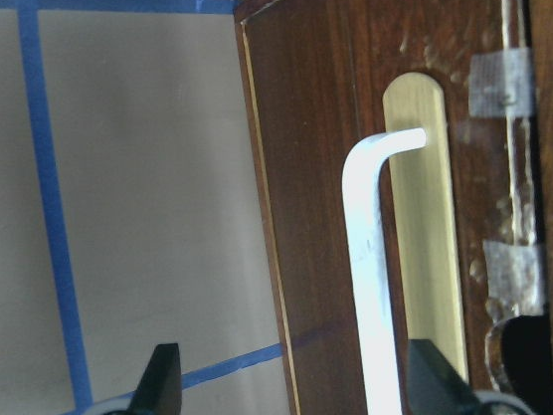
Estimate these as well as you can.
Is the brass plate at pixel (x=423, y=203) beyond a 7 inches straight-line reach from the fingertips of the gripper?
no
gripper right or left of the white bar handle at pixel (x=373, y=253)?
left
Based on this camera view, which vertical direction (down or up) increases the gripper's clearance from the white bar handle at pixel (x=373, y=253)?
down
